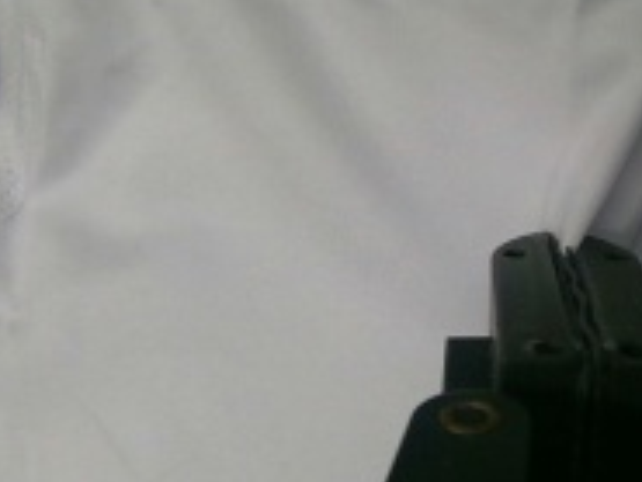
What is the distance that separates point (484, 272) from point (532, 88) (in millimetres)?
24

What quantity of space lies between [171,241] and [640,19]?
3.37 inches

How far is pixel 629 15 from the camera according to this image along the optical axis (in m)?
0.086

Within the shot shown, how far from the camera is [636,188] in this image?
0.288 ft

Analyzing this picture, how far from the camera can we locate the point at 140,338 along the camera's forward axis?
134 mm

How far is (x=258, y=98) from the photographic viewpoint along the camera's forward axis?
0.128 m

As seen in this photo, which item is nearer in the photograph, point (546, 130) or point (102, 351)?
point (546, 130)

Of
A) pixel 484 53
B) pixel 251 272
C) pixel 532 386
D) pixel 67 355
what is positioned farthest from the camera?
pixel 67 355

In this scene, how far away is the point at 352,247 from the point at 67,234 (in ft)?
0.222

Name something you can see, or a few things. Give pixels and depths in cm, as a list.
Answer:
- shorts (265,223): 12.3 cm

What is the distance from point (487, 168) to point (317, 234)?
3.0cm

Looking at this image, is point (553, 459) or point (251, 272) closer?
point (553, 459)

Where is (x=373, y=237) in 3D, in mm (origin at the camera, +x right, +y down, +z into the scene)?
(8, 0, 108)

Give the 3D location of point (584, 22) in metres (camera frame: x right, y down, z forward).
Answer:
(0.032, -0.027, 0.088)

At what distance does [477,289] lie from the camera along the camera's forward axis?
3.77 inches

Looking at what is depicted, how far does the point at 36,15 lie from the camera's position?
16.3 centimetres

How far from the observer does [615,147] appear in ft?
0.285

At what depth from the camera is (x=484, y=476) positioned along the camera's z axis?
0.061 metres
